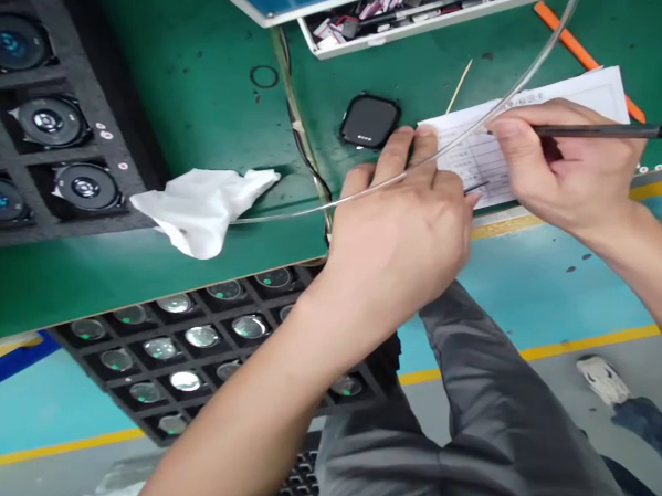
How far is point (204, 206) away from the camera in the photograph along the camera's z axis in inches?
10.70

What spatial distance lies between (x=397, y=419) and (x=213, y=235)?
1.802 feet

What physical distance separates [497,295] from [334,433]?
747mm

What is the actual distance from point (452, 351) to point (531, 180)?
2.069 feet

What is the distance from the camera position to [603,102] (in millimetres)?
208

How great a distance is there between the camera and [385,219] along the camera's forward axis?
0.198 meters

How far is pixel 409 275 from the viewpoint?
0.634 ft

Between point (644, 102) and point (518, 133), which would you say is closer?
point (518, 133)

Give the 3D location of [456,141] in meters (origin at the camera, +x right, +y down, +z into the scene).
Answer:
(0.092, -0.104, 0.240)

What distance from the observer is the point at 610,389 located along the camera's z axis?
3.934 feet

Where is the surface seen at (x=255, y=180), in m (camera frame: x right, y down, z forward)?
(-0.056, -0.069, 0.269)

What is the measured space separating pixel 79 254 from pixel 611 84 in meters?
0.476

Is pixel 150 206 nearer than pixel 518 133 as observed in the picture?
No

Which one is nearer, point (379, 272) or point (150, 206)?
point (379, 272)

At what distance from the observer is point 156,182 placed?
276mm

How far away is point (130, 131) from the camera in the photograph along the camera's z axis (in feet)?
0.840

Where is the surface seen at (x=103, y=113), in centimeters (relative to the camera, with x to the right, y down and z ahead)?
(-15.0, -11.9, 24.0)

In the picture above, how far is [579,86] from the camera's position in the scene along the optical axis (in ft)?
0.673

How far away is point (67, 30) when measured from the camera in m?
0.214

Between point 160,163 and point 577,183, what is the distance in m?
0.293

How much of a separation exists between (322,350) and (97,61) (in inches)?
10.89
